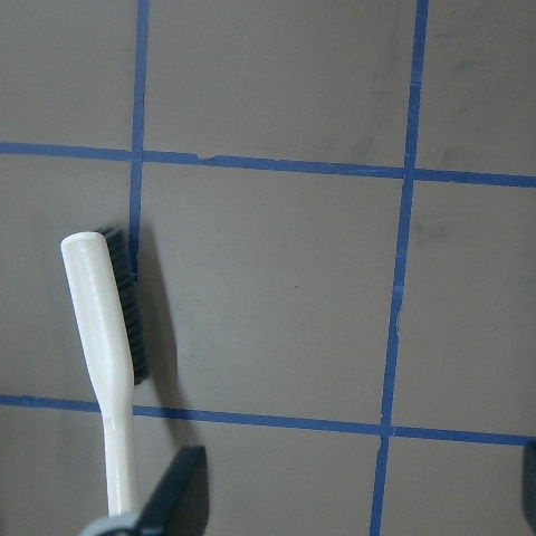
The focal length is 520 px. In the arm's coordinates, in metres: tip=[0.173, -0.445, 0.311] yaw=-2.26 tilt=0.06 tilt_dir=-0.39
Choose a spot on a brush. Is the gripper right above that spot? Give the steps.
Brush: at (96, 261)
Spot straight below the gripper: (346, 316)
Error right in the picture ≈ -0.203 m
Error up in the picture ≈ 0.057 m
Picture right, in the arm's axes = (cos(yaw), sin(yaw)) = (cos(-2.26), sin(-2.26)) = (-0.636, -0.772)
Picture up, in the arm's axes = (-sin(yaw), cos(yaw)) = (0.772, -0.636)
Move = error right × picture right + error up × picture up = -0.203 × (-0.636, -0.772) + 0.057 × (0.772, -0.636) = (0.173, 0.120) m
New position = tip + move = (0.173, -0.445) + (0.173, 0.120) = (0.346, -0.325) m
Length of the move = √(0.173² + 0.120²) = 0.211 m
Lined up (within 0.02 m)? 0.211 ≥ 0.02, so no
